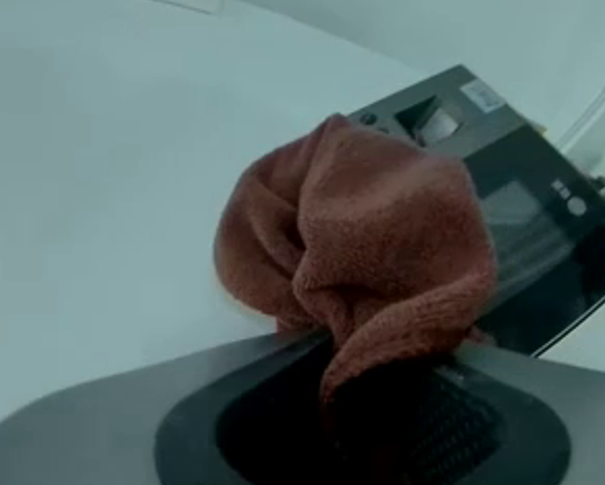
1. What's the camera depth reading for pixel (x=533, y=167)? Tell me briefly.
Pixel (x=533, y=167) appears at a camera distance of 13.0 cm.
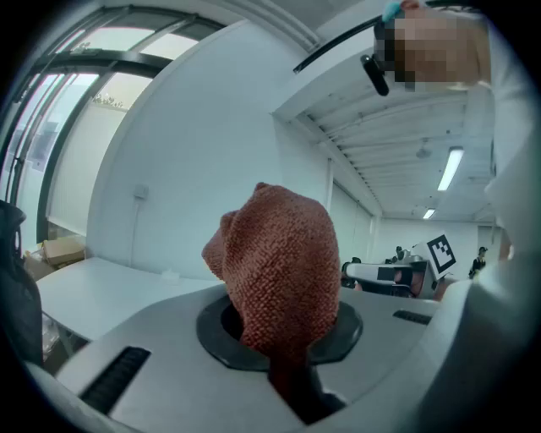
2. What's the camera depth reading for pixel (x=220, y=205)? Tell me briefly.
Pixel (x=220, y=205) appears at a camera distance of 92.3 cm.
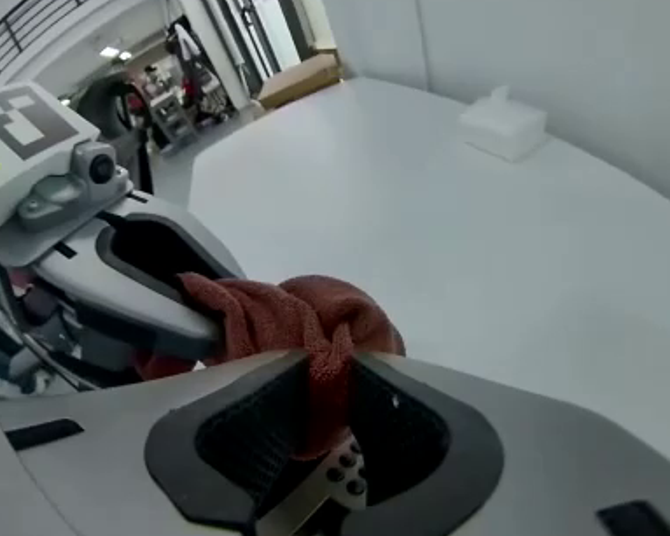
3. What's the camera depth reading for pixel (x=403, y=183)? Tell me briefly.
Pixel (x=403, y=183) appears at a camera distance of 35.6 cm.
